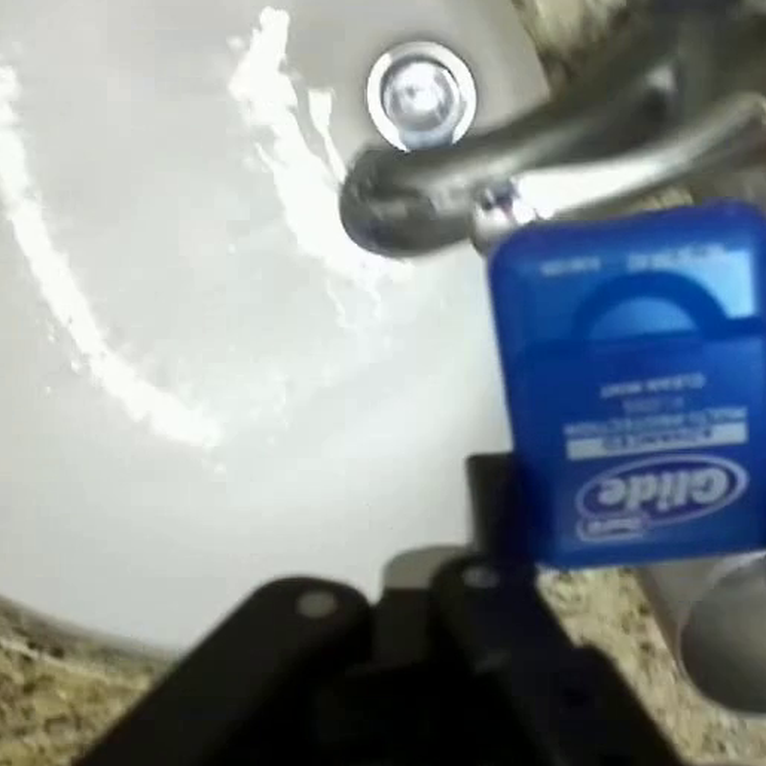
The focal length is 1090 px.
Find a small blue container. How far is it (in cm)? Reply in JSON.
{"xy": [638, 296], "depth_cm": 14.3}
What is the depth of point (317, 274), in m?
0.540
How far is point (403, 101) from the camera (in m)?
0.544
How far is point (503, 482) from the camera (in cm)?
15.4
